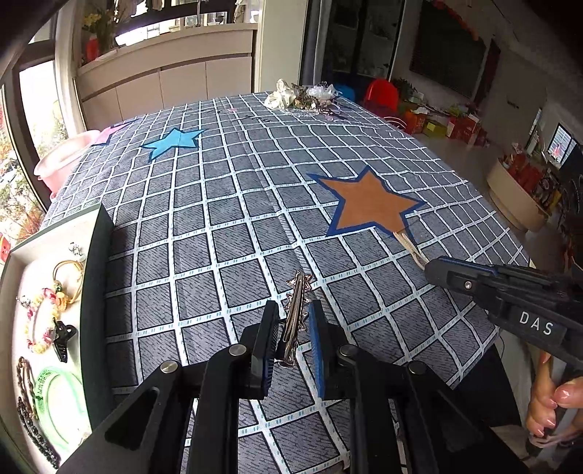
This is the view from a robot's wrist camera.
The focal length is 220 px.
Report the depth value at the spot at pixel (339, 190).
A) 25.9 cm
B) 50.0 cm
A
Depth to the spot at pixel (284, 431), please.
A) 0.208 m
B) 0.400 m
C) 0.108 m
C
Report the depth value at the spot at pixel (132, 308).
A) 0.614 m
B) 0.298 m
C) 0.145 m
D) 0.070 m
C
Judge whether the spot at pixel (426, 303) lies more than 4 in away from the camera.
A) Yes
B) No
A
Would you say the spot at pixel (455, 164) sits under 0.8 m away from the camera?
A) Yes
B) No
B
